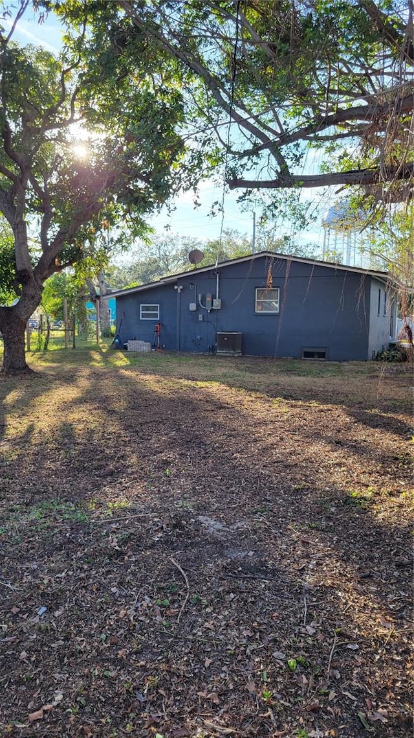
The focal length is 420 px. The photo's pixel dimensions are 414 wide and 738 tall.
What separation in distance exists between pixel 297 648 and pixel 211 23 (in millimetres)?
5652

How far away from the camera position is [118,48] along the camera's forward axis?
5.04m

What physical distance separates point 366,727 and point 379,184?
3386mm

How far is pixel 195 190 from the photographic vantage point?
4.98 m

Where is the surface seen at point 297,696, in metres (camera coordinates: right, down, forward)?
(0.31, 1.14, 1.46)

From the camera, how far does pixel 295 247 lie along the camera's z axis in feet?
14.3

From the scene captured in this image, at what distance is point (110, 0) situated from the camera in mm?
4809

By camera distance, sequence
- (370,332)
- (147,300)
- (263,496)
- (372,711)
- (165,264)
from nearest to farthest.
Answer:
(372,711) < (263,496) < (370,332) < (147,300) < (165,264)

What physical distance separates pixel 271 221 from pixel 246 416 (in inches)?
93.9

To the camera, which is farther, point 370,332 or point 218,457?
point 370,332

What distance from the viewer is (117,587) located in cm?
205

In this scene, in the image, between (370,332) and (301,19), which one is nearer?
(301,19)

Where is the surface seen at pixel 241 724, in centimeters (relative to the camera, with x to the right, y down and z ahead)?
(11, 115, 137)

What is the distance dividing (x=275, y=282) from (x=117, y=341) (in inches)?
266

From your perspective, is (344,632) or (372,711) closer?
(372,711)

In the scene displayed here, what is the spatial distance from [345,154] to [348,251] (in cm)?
159

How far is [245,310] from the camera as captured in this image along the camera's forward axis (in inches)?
567

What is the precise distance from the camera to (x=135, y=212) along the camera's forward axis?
5.66m

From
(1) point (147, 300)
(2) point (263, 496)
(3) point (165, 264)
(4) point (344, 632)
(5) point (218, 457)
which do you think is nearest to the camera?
(4) point (344, 632)

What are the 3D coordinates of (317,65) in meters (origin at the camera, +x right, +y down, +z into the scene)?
(1.11, -3.03, 4.21)

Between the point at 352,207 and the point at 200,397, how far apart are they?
345 cm

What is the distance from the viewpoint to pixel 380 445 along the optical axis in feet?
13.8

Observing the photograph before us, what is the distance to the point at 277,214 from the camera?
15.6 ft
